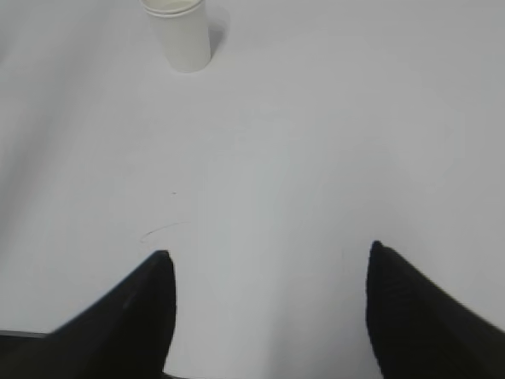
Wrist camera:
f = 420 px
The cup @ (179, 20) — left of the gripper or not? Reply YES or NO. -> YES
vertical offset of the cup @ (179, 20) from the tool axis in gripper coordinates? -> 5 cm up
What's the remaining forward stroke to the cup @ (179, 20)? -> 38 cm
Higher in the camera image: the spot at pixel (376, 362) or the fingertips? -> the fingertips
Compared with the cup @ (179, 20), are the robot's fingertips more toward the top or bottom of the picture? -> bottom
